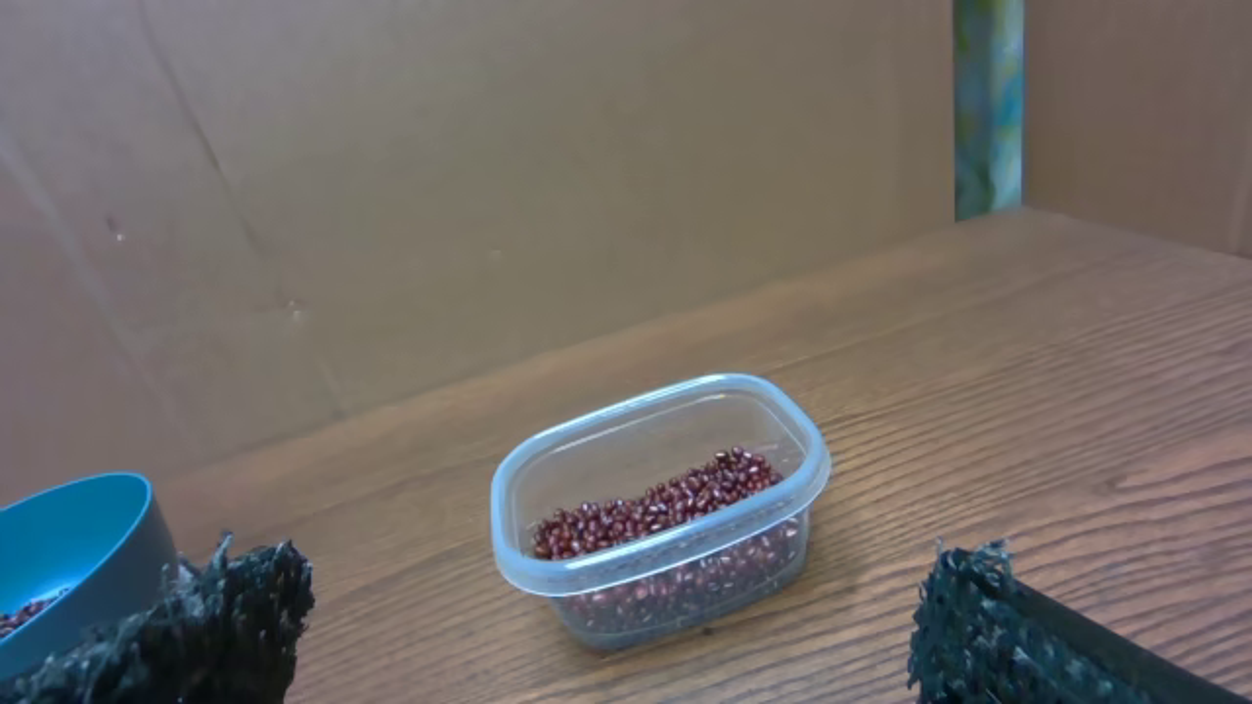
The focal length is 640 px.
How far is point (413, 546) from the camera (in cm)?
41.7
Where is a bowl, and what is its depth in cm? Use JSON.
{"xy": [646, 587], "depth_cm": 27.5}
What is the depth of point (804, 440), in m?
0.295
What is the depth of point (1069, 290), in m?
0.497
